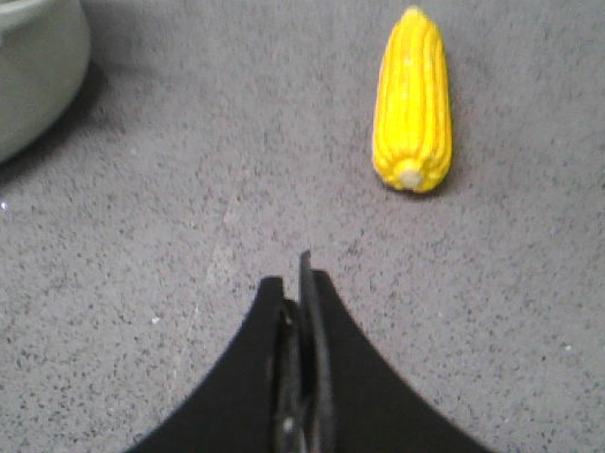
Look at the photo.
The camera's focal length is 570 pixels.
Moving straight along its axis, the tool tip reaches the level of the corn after twenty-three centimetres.
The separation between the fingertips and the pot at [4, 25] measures twenty-eight centimetres.
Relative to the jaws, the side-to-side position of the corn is seven centimetres right.
